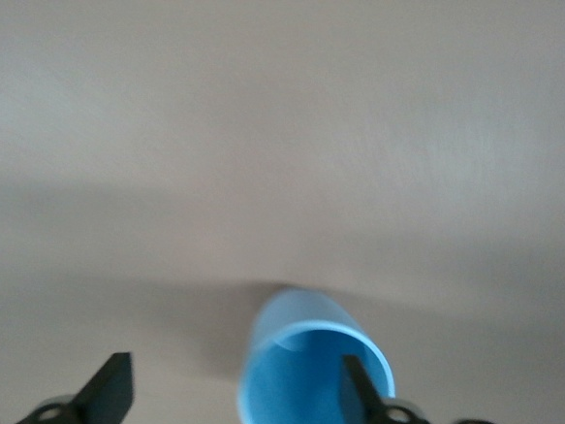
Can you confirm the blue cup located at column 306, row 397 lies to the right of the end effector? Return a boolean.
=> true
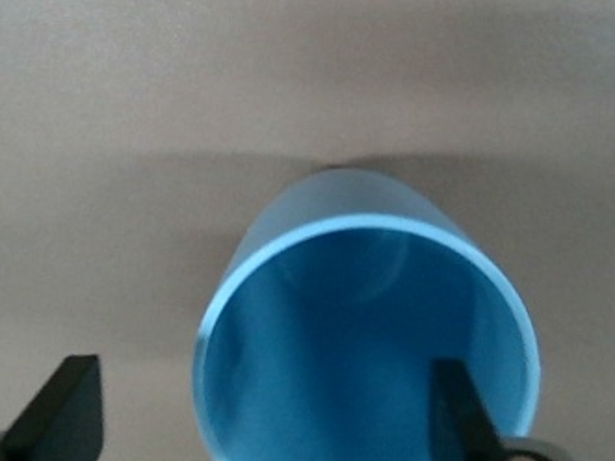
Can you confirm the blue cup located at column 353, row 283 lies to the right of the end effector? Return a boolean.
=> true
